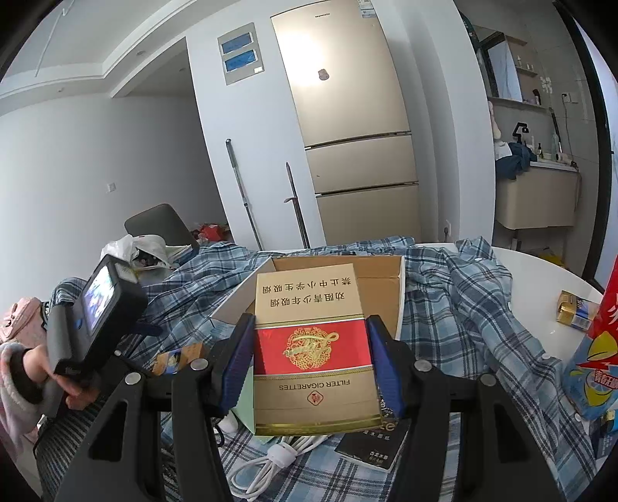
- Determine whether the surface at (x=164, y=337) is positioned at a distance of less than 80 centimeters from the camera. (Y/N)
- Y
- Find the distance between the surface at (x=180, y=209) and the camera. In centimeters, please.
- roughly 285.1 centimeters
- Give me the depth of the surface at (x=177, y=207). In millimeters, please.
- roughly 2804 millimeters
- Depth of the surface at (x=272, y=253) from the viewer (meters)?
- roughly 0.543 meters
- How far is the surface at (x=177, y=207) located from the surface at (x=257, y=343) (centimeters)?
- roughly 328.6 centimeters
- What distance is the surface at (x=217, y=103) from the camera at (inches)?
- roughly 58.2 inches
